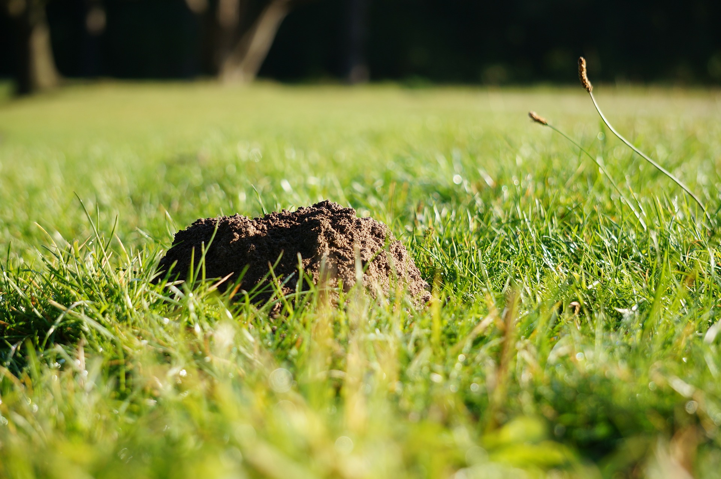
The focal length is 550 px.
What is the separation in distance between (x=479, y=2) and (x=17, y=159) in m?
24.9

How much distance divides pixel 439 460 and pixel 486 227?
4.66 ft

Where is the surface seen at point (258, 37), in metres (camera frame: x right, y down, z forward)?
(-3.58, -7.14, 19.55)

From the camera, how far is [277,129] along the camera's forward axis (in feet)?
24.4

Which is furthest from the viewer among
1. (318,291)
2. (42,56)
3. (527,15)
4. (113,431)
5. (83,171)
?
(527,15)

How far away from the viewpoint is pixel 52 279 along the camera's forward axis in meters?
1.84

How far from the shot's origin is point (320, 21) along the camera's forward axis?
27891 millimetres

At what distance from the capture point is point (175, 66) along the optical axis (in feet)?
97.7

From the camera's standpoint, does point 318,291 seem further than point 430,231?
No

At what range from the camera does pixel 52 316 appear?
1.67 meters

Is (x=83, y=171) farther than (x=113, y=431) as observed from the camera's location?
Yes

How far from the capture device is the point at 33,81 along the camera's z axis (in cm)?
1836

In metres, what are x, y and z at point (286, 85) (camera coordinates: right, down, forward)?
(-2.88, -5.96, 21.52)

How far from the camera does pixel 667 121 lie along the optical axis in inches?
229

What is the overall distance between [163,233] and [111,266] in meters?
0.47

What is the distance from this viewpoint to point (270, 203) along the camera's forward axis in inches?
110

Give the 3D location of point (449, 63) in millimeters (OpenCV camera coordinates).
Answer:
(4050, -7981, 25172)

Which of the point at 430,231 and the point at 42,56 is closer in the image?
the point at 430,231

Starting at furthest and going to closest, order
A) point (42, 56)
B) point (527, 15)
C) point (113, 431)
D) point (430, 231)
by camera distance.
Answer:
point (527, 15), point (42, 56), point (430, 231), point (113, 431)

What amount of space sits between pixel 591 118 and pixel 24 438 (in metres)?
7.05

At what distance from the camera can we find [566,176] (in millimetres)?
2727

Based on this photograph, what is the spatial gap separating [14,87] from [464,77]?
1790 cm

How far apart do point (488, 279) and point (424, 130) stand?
4.48 metres
